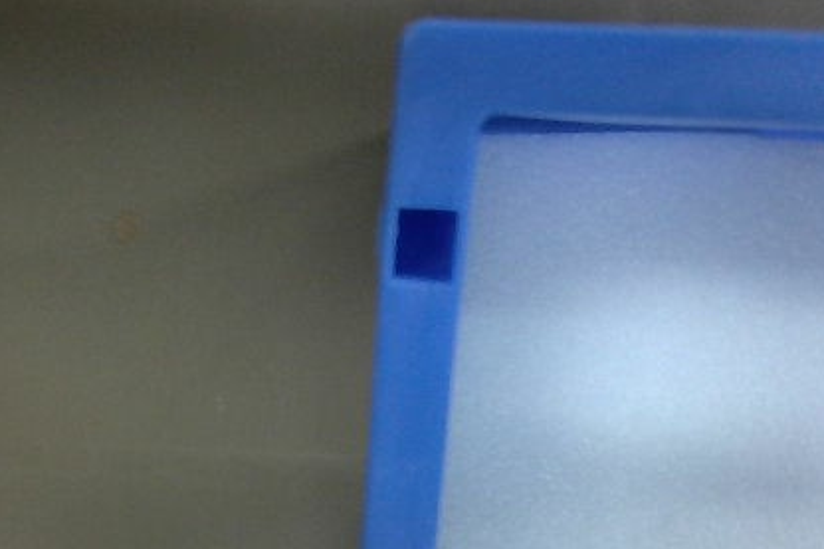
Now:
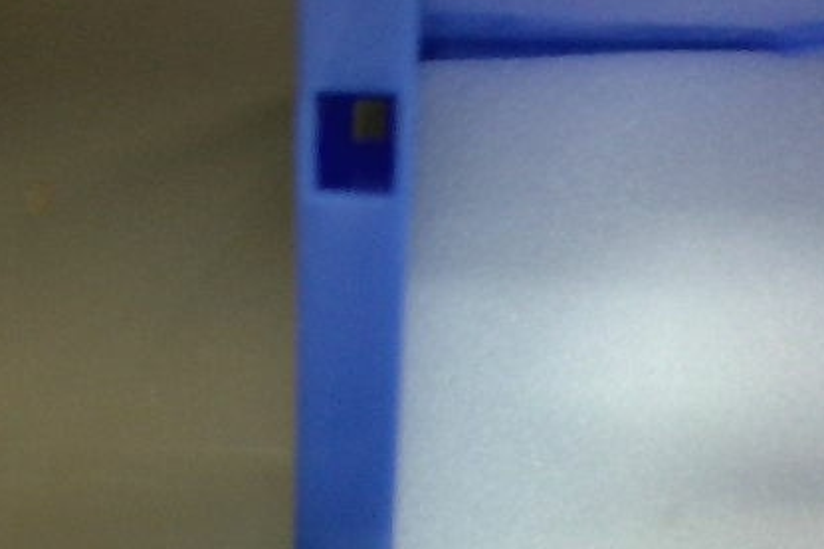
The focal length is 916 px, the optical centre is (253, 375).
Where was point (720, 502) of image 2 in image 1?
[706, 512]
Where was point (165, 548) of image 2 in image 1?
[219, 541]
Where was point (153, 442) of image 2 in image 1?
[213, 447]
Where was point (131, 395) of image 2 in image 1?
[196, 405]
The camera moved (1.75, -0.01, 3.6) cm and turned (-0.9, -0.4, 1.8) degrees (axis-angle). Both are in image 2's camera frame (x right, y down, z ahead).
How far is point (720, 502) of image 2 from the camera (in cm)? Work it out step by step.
In image 1: (706, 512)
Lens distortion: small
With the camera's turn undone = (706, 512) rotated by (0.9, 0.4, -1.8) degrees = (717, 483)
Parallax in y = 483 - 502 = -19 px
Pixels from centre = 483 - 375 = 108 px
Depth = (focal length · move down - pixels from centre · move ahead) / parallax = (916 · (-0.01) - 108 · 3.6) / (-19) = (-9.16 - 388.8) / (-19) = -397.96 / (-19) = 20.9 cm
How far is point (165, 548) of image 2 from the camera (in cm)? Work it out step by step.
In image 1: (219, 541)
Lens distortion: small
With the camera's turn undone = (219, 541) rotated by (0.9, 0.4, -1.8) degrees = (230, 527)
Parallax in x = 230 - 165 = 65 px
Pixels from centre = 230 - 253 = -23 px
Depth = (focal length · move right - pixels from centre · move ahead) / parallax = (916 · 1.75 - (-23) · 3.6) / 65 = (1603 - (-82.8)) / 65 = 1685.8 / 65 = 25.9 cm
